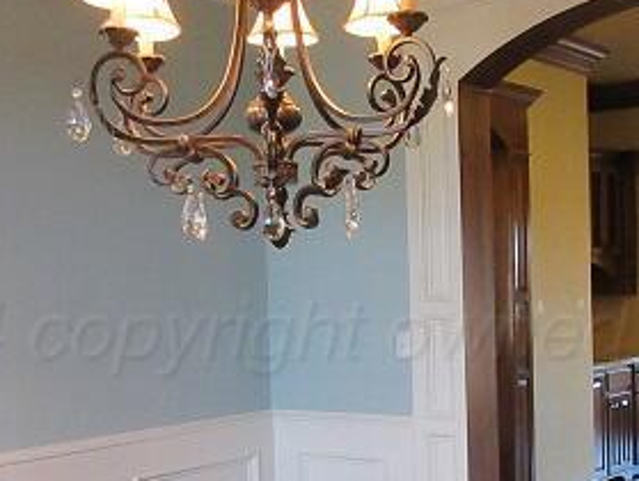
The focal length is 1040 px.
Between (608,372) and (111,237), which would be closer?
(111,237)

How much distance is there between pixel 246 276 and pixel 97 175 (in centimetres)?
86

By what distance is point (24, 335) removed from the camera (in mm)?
3661

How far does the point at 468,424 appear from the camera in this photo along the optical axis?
400 cm

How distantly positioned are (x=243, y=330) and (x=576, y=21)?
185 cm

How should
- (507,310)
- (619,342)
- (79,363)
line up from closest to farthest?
(79,363), (507,310), (619,342)

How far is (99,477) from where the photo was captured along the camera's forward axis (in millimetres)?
3885

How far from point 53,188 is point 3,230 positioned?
264 mm

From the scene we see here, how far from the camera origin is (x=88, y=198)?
393 cm

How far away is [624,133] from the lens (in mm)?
8018

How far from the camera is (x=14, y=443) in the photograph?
3603 millimetres

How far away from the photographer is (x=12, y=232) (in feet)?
12.0

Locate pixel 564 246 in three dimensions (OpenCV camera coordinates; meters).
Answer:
(1.57, 0.04, 6.65)

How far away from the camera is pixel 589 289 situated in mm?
6889

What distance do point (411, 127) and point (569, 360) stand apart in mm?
4580

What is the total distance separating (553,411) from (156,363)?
3035 millimetres

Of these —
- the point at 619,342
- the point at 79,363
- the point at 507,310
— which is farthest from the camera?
the point at 619,342

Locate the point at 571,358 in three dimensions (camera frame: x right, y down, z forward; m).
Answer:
(1.60, 0.75, 6.52)

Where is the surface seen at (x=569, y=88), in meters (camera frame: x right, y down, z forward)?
(1.61, -0.97, 6.75)

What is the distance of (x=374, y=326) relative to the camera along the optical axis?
4.28 metres

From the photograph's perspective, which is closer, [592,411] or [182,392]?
[182,392]

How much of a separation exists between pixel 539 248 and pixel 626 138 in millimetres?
2080

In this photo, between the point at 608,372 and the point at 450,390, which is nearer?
the point at 450,390
